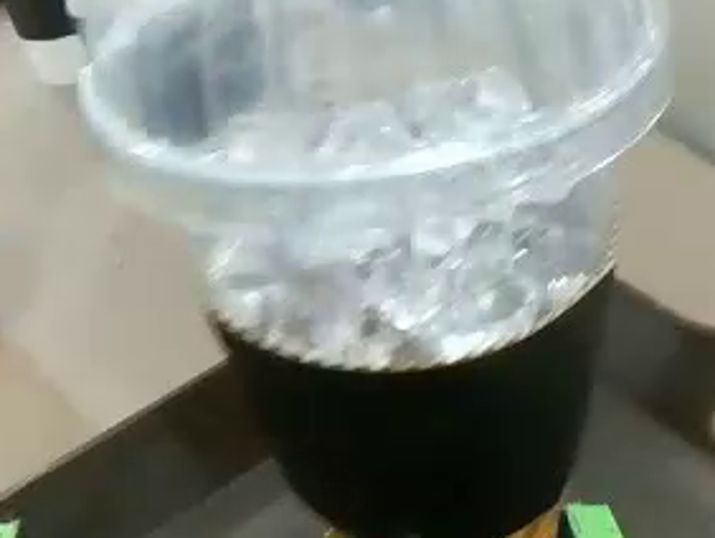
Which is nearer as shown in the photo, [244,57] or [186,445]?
[244,57]

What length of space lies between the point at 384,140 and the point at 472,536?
0.09 m

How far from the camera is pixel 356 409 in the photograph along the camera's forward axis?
14.5 centimetres

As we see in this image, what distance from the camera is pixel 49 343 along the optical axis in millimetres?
328

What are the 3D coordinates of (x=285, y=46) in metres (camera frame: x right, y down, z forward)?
(-0.010, -0.029, 0.119)

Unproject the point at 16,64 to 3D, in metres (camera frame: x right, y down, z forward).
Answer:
(-0.211, -0.125, 0.532)

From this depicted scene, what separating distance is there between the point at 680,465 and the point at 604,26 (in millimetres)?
161

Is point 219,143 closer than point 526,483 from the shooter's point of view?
Yes

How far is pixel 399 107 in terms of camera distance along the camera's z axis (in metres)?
0.12

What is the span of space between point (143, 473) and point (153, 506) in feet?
0.03

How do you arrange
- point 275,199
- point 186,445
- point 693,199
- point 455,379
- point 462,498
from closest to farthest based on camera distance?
point 275,199 → point 455,379 → point 462,498 → point 186,445 → point 693,199

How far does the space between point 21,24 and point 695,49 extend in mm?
360

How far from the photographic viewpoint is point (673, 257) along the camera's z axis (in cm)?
30.8

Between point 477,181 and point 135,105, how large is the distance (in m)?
0.05

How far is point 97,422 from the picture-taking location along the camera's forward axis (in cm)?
29.4

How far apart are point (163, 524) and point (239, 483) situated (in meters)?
0.03

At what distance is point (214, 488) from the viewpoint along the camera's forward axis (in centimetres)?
26.0

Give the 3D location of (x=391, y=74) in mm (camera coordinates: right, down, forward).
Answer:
(4, -25, 118)

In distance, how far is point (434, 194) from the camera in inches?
4.42

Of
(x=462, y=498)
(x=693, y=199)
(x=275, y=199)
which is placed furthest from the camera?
(x=693, y=199)

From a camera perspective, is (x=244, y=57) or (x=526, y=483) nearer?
(x=244, y=57)

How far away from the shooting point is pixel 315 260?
0.13 metres

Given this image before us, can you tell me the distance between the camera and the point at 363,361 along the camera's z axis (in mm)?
136
